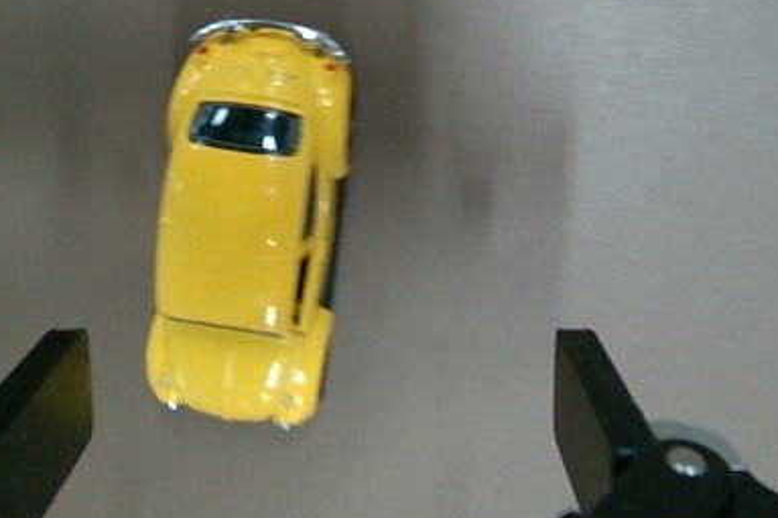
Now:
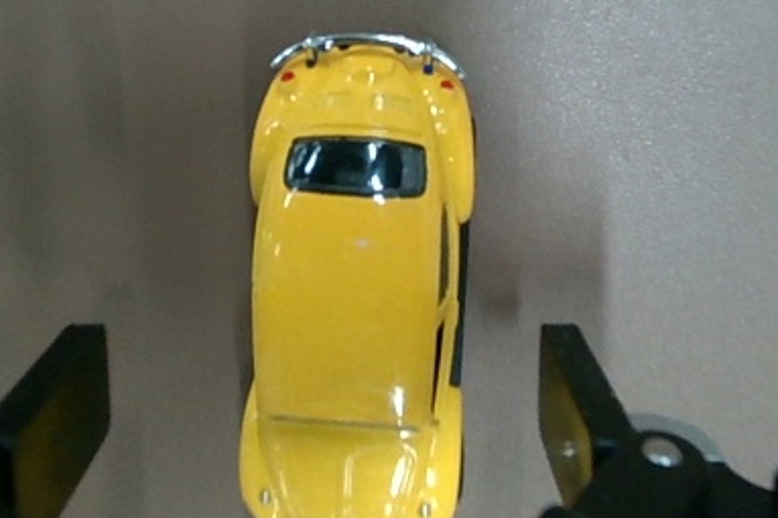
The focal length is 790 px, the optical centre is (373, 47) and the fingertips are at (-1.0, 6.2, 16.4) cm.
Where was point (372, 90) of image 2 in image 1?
[270, 67]
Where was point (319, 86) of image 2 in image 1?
[228, 60]
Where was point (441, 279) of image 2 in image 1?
[307, 223]
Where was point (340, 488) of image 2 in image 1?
[222, 381]
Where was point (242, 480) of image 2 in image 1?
[148, 367]
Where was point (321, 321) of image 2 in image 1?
[210, 247]
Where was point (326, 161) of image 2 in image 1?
[224, 122]
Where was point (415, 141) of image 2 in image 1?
[297, 112]
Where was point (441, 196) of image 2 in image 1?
[314, 158]
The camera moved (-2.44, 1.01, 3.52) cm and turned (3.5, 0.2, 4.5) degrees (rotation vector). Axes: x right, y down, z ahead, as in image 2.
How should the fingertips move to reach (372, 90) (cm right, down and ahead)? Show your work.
In image 1: (270, 67)
Lens distortion: small
Without the rotation = (270, 67) rotated by (-3.5, -0.2, -4.5) degrees = (271, 124)
Disparity in x = 271 - 372 = -101 px
Pixels from centre = 271 - 373 = -102 px
Depth = (focal length × move right - pixels from centre × move ahead) / disparity = (790 × (-2.44) - (-102) × 3.52) / (-101) = (-1927.6 - (-359.04)) / (-101) = -1568.56 / (-101) = 15.5 cm
Right of the camera = (x - centre x) × depth / focal length = (372 - 373) × 15.5 / 790 = 0.0 cm
Down from the camera = (y - centre y) × depth / focal length = (90 - 47) × 15.5 / 790 = 0.8 cm
From the fingertips = (right, down, depth) - fingertips = (0.0, 0.8, 15.5) - (-1.0, 6.2, 16.4) = (1.0, -5.4, -0.9) cm
Between the fingers? no
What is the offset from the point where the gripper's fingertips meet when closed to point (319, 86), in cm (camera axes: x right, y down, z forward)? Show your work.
In image 1: (228, 60)
Lens distortion: small
Without the rotation = (228, 60) rotated by (-3.5, -0.2, -4.5) degrees = (228, 120)
Disparity in x = 228 - 319 = -91 px
Pixels from centre = 228 - 373 = -145 px
Depth = (focal length × move right - pixels from centre × move ahead) / disparity = (790 × (-2.44) - (-145) × 3.52) / (-91) = (-1927.6 - (-510.4)) / (-91) = -1417.2 / (-91) = 15.6 cm
Right of the camera = (x - centre x) × depth / focal length = (319 - 373) × 15.6 / 790 = -1.1 cm
Down from the camera = (y - centre y) × depth / focal length = (86 - 47) × 15.6 / 790 = 0.8 cm
From the fingertips = (right, down, depth) - fingertips = (-1.1, 0.8, 15.6) - (-1.0, 6.2, 16.4) = (-0.1, -5.4, -0.8) cm
Between the fingers? no
